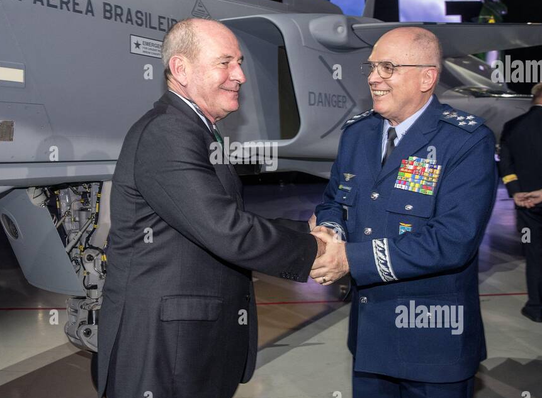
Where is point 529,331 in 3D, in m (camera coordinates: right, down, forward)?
(2.03, 1.04, 4.49)

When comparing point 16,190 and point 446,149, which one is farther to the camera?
point 16,190

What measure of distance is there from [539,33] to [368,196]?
3872 mm

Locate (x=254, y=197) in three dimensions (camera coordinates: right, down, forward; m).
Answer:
(-0.40, -0.05, 13.24)

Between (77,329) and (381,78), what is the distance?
7.93 ft

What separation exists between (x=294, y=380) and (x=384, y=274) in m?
2.02

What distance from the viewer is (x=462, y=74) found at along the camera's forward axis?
30.0 feet

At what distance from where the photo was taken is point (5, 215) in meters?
3.49

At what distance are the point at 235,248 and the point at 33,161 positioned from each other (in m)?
1.67

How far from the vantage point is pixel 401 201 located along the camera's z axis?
1.82 metres

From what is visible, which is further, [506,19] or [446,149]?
[506,19]

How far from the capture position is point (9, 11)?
2.56 m

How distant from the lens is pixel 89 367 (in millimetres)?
3657

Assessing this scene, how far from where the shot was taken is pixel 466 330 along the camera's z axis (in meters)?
1.79

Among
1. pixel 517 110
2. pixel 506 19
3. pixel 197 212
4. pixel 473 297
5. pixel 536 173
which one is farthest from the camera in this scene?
pixel 506 19

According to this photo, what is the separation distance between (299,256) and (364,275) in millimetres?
211

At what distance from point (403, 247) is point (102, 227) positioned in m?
2.00

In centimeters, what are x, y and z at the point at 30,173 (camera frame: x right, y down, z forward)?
(-124, -13, 279)

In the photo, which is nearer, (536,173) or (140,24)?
(140,24)

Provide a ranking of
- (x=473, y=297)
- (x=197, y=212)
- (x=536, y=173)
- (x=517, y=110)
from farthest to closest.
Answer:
(x=517, y=110), (x=536, y=173), (x=473, y=297), (x=197, y=212)

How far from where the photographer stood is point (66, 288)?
11.2 feet

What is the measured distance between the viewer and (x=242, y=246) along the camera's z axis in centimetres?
158

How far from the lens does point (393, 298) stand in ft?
6.04
